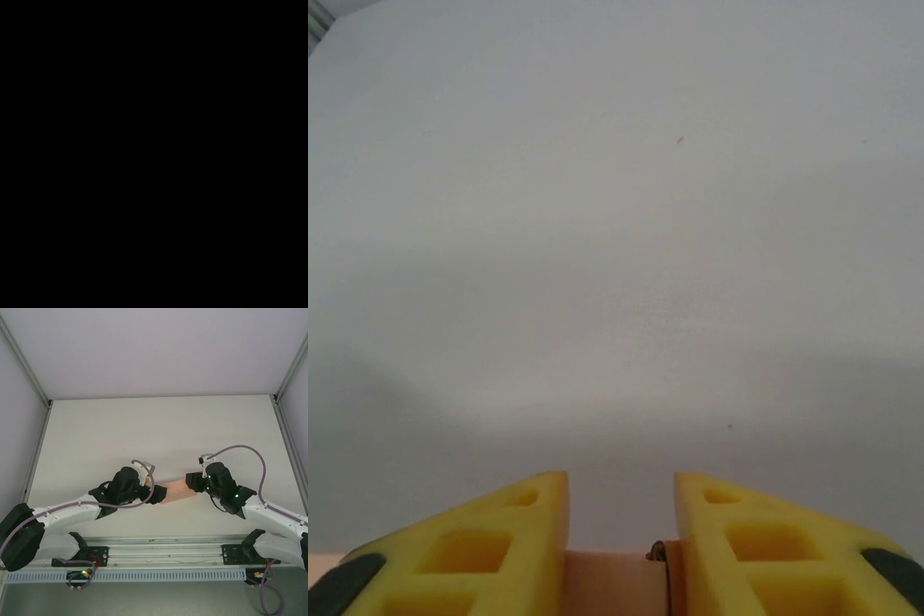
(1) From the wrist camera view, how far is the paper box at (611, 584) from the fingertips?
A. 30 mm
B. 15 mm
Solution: B
